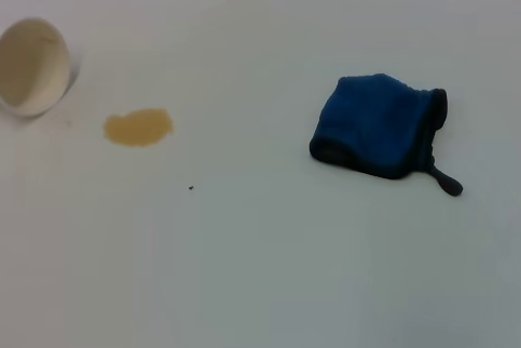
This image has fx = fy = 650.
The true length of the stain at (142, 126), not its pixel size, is 7 cm.
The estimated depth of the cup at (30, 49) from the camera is 65 cm.
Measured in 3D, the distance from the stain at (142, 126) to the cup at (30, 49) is 14 cm.
